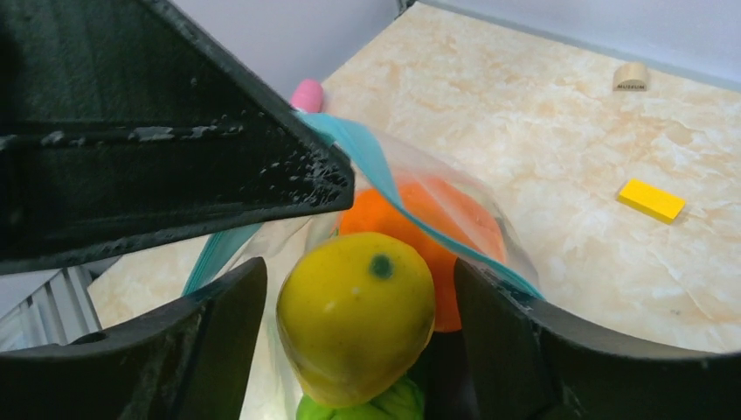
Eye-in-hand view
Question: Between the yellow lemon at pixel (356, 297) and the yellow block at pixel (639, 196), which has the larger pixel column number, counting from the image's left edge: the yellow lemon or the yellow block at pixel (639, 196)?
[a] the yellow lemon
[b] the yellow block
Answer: b

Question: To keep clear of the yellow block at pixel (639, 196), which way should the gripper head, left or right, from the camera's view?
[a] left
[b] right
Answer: a

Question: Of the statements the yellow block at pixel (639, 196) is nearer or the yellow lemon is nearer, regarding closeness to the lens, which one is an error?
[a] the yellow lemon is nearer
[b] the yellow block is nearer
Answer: b

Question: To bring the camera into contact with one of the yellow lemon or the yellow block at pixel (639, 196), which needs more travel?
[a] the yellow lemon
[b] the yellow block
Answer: b

